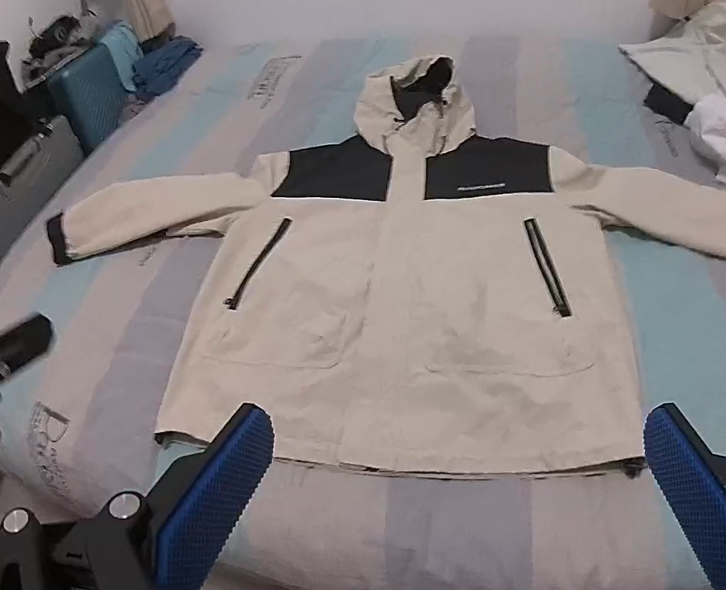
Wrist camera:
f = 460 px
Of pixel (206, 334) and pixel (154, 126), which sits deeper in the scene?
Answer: Farther: pixel (154, 126)
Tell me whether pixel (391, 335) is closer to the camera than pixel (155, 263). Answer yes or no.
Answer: yes
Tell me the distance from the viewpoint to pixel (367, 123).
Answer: Looks like 874 mm.
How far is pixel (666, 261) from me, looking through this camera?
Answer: Somewhere near 553 mm.
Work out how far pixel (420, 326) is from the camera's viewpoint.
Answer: Close to 542 mm.
